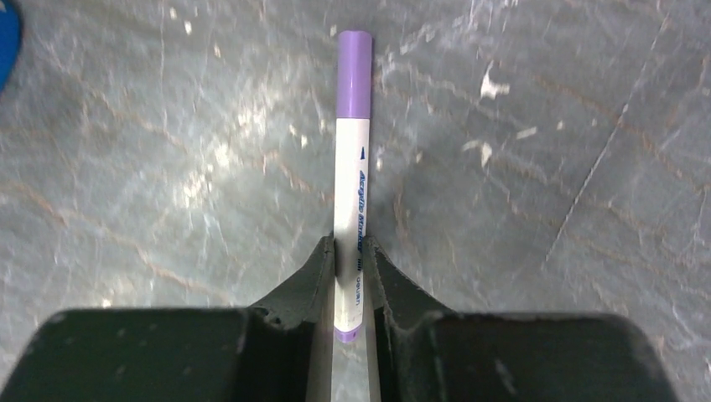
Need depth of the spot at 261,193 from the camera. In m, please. ~0.150 m.
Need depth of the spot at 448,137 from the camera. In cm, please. ~14.3 cm.
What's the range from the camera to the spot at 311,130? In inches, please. ~5.7 in.
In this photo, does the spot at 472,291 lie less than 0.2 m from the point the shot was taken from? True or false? True.
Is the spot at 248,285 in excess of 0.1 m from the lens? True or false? True.
